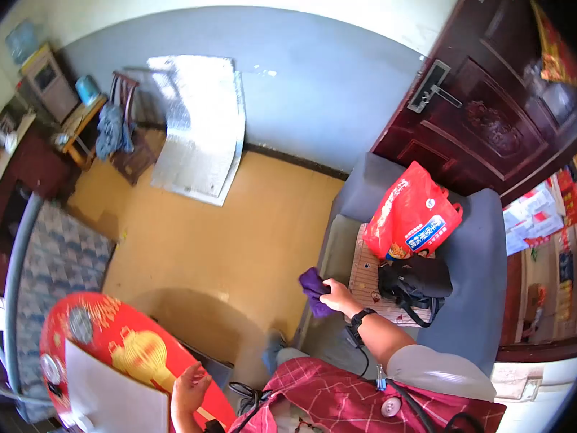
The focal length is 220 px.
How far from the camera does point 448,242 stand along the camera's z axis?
2.704ft

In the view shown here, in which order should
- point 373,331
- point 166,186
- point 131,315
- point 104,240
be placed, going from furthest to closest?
point 166,186 > point 104,240 > point 131,315 > point 373,331

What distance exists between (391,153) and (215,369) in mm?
1298

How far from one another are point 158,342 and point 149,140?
1398mm

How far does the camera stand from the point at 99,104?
97.7 centimetres

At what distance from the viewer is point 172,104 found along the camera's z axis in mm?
1157

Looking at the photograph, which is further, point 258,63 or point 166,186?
point 166,186

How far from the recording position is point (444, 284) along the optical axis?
2.180 ft

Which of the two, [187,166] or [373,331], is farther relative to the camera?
[187,166]

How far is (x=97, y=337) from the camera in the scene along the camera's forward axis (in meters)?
0.42

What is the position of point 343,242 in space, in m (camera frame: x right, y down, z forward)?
(0.244, 0.114, 0.959)

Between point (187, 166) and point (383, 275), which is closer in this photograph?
point (383, 275)

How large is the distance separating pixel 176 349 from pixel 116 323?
0.726 ft

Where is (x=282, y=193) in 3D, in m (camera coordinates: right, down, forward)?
(-0.035, -0.138, 1.317)

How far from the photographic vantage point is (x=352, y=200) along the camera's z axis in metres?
0.97

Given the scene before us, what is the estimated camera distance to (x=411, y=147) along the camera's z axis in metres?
0.80

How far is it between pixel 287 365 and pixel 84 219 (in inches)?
61.14

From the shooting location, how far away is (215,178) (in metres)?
1.31

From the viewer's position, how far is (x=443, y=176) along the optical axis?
2.665 feet

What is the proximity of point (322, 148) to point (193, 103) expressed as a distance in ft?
2.71

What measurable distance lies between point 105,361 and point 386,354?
2.623 ft

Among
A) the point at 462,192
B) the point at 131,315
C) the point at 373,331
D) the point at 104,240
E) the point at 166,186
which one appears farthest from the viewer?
the point at 166,186

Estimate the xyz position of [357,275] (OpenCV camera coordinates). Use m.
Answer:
(0.289, 0.245, 0.872)
